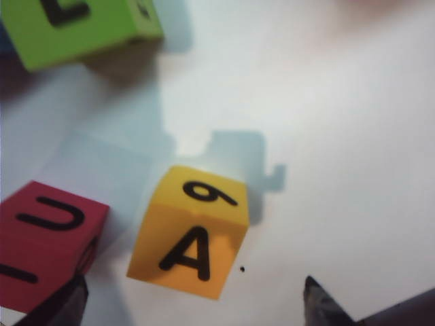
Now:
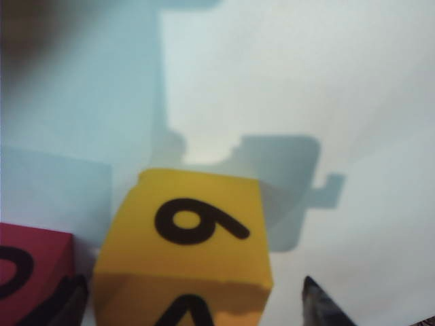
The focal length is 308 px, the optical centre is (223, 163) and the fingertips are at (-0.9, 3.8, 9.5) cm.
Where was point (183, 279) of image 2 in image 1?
[198, 215]
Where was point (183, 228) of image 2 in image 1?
[199, 194]
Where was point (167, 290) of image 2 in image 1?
[188, 222]
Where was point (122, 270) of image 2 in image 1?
[166, 203]
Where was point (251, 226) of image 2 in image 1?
[238, 201]
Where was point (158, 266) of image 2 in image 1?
[185, 206]
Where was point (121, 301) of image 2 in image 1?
[159, 225]
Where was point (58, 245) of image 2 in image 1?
[99, 211]
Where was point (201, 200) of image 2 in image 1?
[209, 184]
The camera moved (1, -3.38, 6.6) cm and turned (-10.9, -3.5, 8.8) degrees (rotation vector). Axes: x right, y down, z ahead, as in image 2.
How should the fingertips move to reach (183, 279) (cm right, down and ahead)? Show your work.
In image 1: (198, 215)
Lens distortion: small
With the camera's turn undone = (198, 215) rotated by (10.9, 3.5, -8.8) degrees = (221, 158)
Parallax in y = 158 - 279 = -121 px
Pixels from centre = 158 - 163 = -5 px
Depth = (focal length · move down - pixels from centre · move ahead) / parallax = (308 · (-3.38) - (-5) · 6.6) / (-121) = (-1041.04 - (-33)) / (-121) = -1008.04 / (-121) = 8.3 cm
Right of the camera = (x - centre x) · depth / focal length = (183 - 223) · 8.3 / 308 = -1.1 cm
Down from the camera = (y - centre y) · depth / focal length = (279 - 163) · 8.3 / 308 = 3.1 cm
Offset = (right, down, depth) - fingertips = (-1.1, 3.1, 8.3) - (-0.9, 3.8, 9.5) = (-0.2, -0.7, -1.2) cm
Between the fingers? maybe
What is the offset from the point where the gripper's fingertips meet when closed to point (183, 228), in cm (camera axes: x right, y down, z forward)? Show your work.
In image 1: (199, 194)
Lens distortion: small
With the camera's turn undone = (199, 194) rotated by (10.9, 3.5, -8.8) degrees = (218, 137)
Parallax in y = 137 - 228 = -91 px
Pixels from centre = 137 - 163 = -26 px
Depth = (focal length · move down - pixels from centre · move ahead) / parallax = (308 · (-3.38) - (-26) · 6.6) / (-91) = (-1041.04 - (-171.6)) / (-91) = -869.44 / (-91) = 9.6 cm
Right of the camera = (x - centre x) · depth / focal length = (183 - 223) · 9.6 / 308 = -1.2 cm
Down from the camera = (y - centre y) · depth / focal length = (228 - 163) · 9.6 / 308 = 2.0 cm
Offset = (right, down, depth) - fingertips = (-1.2, 2.0, 9.6) - (-0.9, 3.8, 9.5) = (-0.3, -1.8, 0.1) cm
Between the fingers? maybe
